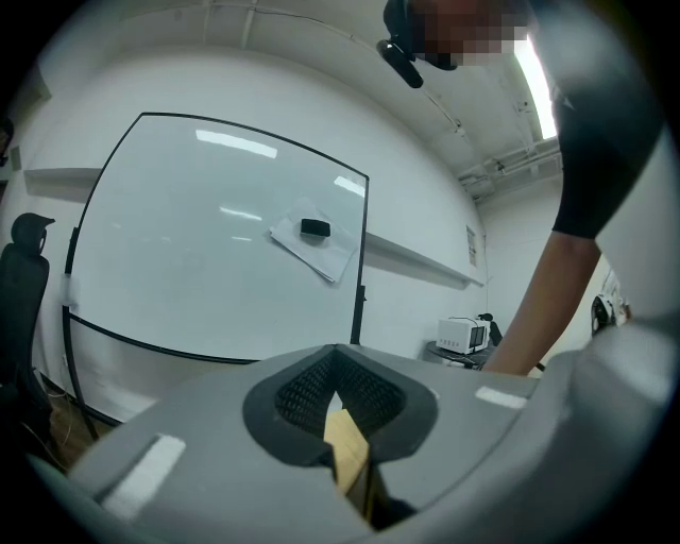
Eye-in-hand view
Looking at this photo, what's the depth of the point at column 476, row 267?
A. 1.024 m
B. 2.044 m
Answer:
B
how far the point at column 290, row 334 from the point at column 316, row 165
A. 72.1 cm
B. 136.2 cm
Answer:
A
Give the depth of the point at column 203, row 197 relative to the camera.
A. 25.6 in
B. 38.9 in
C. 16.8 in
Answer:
C
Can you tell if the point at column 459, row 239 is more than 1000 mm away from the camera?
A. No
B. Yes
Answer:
B
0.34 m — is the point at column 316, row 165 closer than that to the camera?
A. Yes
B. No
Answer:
B
